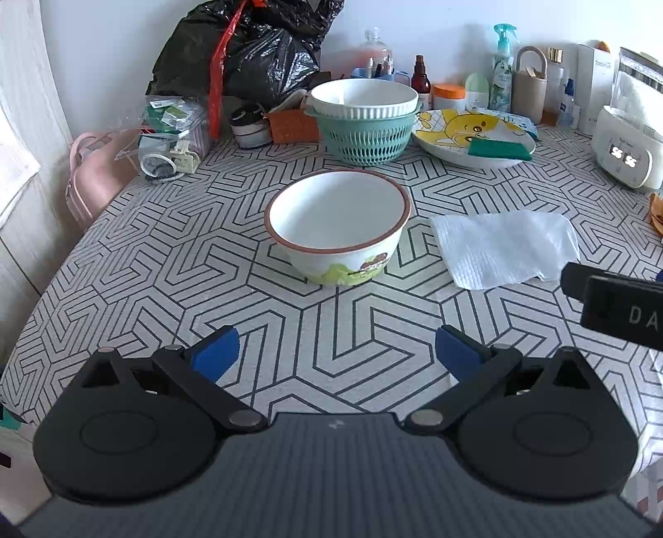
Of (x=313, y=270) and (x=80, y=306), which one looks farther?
(x=80, y=306)

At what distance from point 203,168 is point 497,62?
60.5 cm

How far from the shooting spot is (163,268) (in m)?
0.30

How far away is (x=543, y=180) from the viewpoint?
0.36 m

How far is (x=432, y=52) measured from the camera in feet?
1.65

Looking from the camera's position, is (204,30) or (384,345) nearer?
(384,345)

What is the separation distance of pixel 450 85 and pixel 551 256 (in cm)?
45.4

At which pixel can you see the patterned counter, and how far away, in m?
(165, 268), 0.305 m

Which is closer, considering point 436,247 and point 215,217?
point 436,247

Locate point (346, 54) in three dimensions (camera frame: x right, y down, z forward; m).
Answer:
(0.022, -0.398, 0.520)

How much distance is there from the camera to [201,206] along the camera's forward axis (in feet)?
1.28

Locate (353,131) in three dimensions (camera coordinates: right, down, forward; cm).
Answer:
(2.2, -14.8, 34.8)

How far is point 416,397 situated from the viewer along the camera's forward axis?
186 mm

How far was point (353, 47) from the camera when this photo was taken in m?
0.51

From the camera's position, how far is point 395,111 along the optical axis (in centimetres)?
33.0

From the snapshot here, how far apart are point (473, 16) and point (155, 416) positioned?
718 millimetres

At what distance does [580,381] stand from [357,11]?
638mm

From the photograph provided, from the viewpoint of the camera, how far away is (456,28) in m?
0.46
